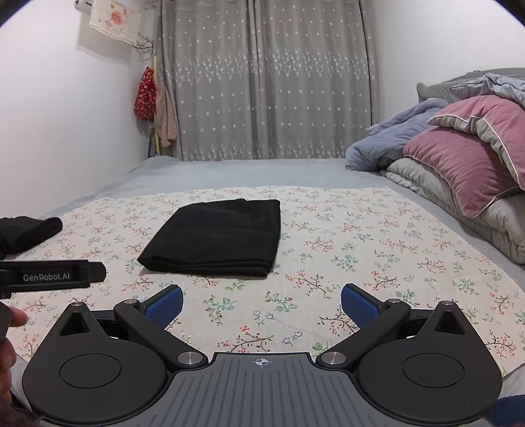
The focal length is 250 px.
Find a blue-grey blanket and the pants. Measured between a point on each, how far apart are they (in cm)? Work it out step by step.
Blue-grey blanket: at (384, 145), depth ~ 91.2 cm
Pants: at (218, 238), depth ~ 41.1 cm
Gap across the image ~ 70.0 cm
Depth gap = 91.2 - 41.1 = 50.1 cm
Straight-line distance = sqrt(gap across the image**2 + depth gap**2) = sqrt(70.0**2 + 50.1**2) = 86.1 cm
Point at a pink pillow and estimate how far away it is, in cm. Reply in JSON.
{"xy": [459, 163], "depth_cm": 43.8}
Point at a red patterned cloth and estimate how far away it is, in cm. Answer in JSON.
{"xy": [145, 95], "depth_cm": 202.0}
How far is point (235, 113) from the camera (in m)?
2.25
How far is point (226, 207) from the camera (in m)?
0.57
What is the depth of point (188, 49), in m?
1.99
